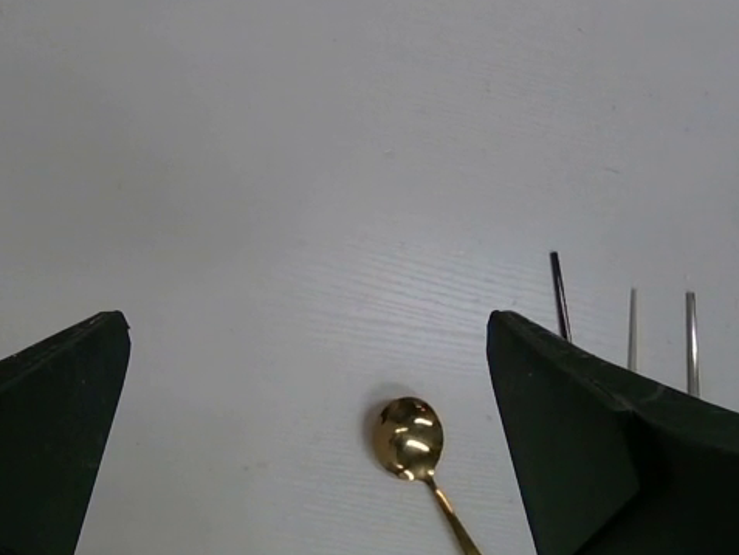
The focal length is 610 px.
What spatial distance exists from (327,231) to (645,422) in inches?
10.72

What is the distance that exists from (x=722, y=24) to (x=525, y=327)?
1.400 feet

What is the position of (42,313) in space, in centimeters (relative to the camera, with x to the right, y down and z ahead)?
(-16.7, 1.9, 29.9)

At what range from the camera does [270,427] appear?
1.047 feet

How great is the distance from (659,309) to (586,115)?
0.131 m

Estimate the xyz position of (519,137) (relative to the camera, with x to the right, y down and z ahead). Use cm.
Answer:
(9.4, -8.8, 38.5)

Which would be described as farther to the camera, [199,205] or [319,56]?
[319,56]

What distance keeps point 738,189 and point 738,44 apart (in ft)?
0.361

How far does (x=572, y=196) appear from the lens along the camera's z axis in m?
0.388

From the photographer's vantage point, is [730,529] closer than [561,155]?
Yes

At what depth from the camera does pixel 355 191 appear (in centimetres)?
35.2

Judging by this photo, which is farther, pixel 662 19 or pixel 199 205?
pixel 662 19

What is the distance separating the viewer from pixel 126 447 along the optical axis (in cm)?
29.9

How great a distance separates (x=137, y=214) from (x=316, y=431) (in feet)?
0.496

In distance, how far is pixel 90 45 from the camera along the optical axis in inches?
12.82

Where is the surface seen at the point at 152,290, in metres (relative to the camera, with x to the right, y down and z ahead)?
(-0.115, 0.007, 0.314)

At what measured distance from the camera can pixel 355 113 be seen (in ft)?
1.179

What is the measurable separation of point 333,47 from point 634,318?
24.8cm

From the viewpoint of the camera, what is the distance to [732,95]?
43.3 centimetres

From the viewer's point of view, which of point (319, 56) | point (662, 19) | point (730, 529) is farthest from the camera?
point (662, 19)

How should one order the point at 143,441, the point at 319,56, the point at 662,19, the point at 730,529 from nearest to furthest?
the point at 730,529 → the point at 143,441 → the point at 319,56 → the point at 662,19

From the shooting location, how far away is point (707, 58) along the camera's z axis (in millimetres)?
433

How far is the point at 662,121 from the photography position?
1.360 ft
